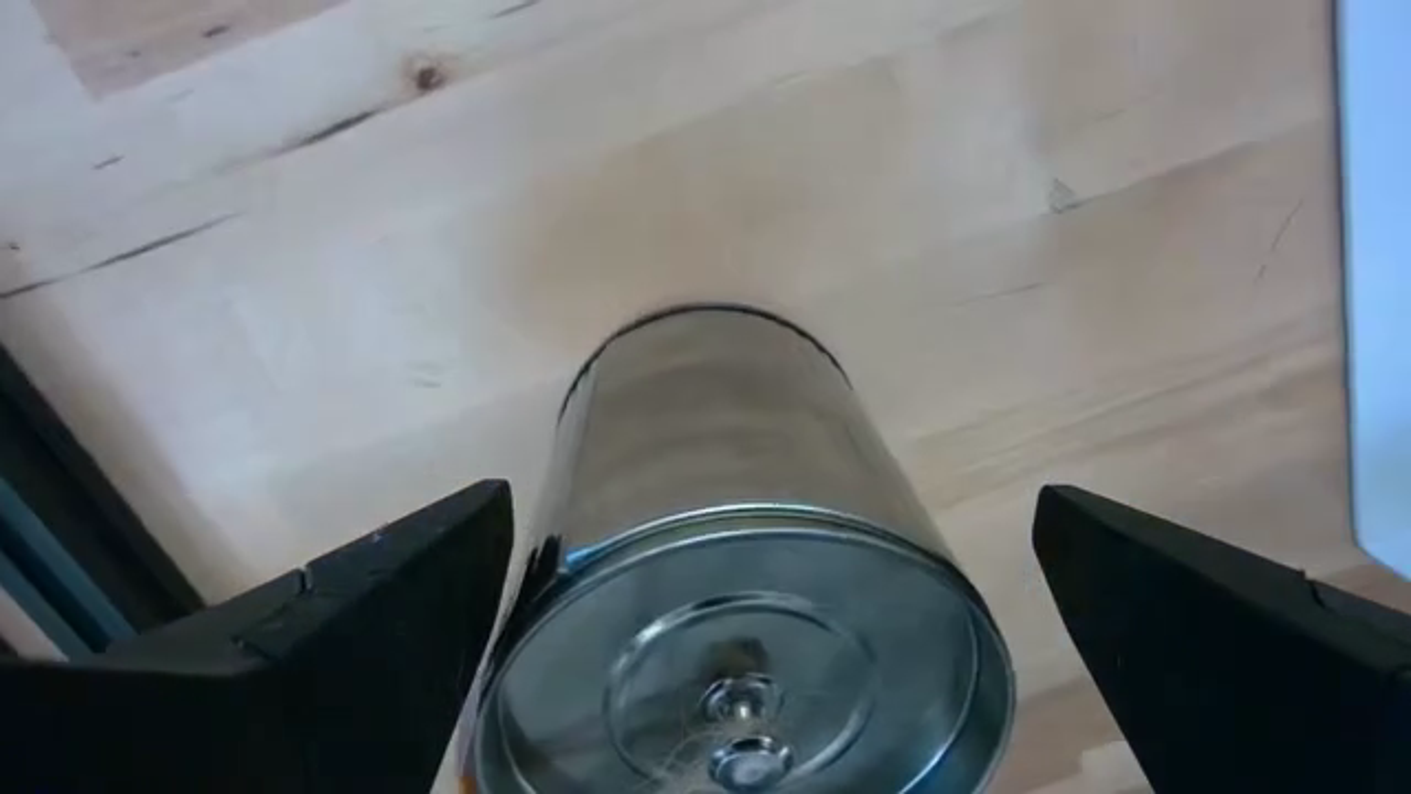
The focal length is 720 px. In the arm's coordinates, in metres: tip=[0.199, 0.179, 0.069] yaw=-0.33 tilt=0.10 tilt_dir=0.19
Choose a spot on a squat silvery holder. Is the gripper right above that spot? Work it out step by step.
Squat silvery holder: at (728, 596)
Going straight down, the gripper lands at: (776, 527)
Gap right in the picture ≈ -0.010 m
Gap up in the picture ≈ 0.001 m
Picture right, in the arm's axes = (cos(yaw), sin(yaw)) = (cos(-0.33), sin(-0.33)) = (0.946, -0.324)
Picture up, in the arm's axes = (-sin(yaw), cos(yaw)) = (0.324, 0.946)
Move = gap right · picture right + gap up · picture up = -0.010 · (0.946, -0.324) + 0.001 · (0.324, 0.946) = (-0.009, 0.004) m
New position = tip + move = (0.199, 0.179) + (-0.009, 0.004) = (0.190, 0.183) m
Distance to move = √((-0.009)² + 0.004²) = 0.010 m
Lined up (within 0.02 m)? 0.010 < 0.02, so yes
